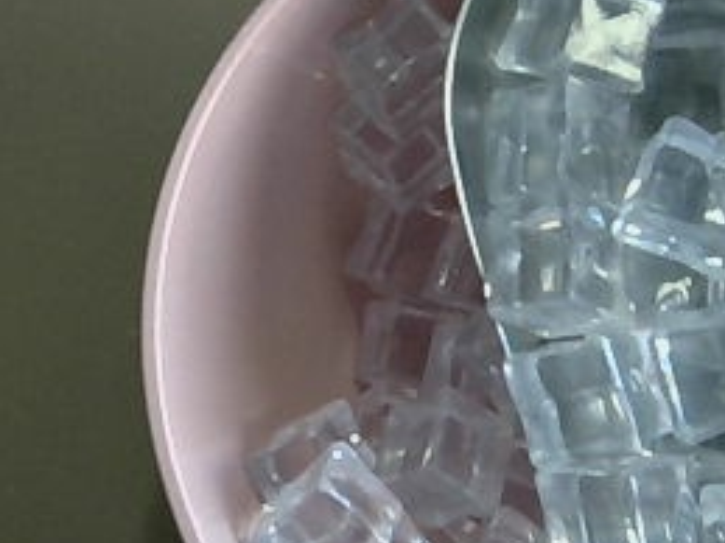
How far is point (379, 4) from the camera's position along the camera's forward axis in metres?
0.28

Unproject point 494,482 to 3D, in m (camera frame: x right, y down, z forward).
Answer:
(0.028, 0.045, 0.274)

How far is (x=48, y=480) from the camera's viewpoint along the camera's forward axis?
33.1cm

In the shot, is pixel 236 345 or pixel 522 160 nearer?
pixel 522 160

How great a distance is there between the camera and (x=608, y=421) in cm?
24.6

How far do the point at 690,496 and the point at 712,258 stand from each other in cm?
4.5

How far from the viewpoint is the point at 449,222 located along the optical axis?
0.31 metres

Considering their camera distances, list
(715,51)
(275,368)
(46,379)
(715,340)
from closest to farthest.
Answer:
1. (715,340)
2. (715,51)
3. (275,368)
4. (46,379)

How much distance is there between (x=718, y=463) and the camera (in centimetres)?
24.8

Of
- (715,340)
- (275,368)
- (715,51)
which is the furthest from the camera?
(275,368)

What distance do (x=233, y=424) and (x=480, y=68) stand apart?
91 millimetres

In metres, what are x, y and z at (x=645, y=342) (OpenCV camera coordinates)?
(0.053, 0.014, 0.248)

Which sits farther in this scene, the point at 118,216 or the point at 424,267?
the point at 118,216

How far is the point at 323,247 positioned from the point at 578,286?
0.266ft

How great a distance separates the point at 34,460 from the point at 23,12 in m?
0.12

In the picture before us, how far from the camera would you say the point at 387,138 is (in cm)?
29.5

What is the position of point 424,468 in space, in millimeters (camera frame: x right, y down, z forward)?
(13, 42, 274)

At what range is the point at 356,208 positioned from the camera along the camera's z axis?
31.7 centimetres

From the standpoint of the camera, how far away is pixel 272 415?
29.5 cm

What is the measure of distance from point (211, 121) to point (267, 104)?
0.02 metres

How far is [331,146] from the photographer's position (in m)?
0.30

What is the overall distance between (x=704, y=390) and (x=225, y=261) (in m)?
0.10

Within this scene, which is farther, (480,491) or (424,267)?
(424,267)
